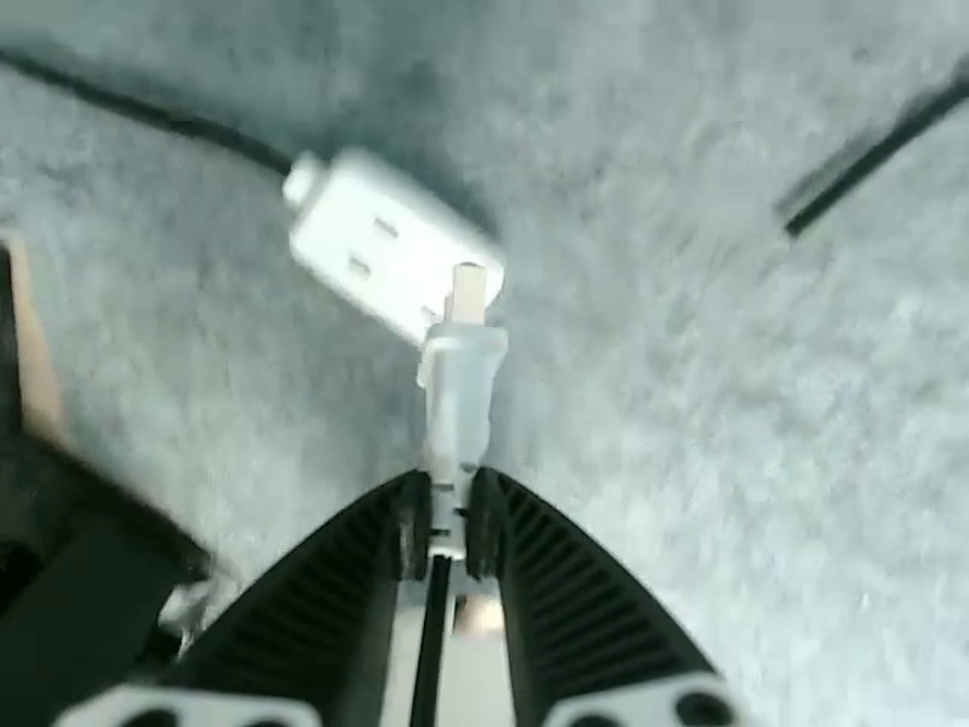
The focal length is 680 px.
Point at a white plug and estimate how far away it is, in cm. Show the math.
Pixel: (371, 234)
Edges: (347, 299), (423, 190)
Apparent span = √((423 - 347)² + (299 - 190)²) = 133 px
True span ≈ 3.4 cm
Distance = focal length × true span / apparent span = 680 × 3.4 / 133 = 17.4 cm
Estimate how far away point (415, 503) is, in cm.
11.5
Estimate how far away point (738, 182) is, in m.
0.175
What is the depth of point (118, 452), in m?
0.213
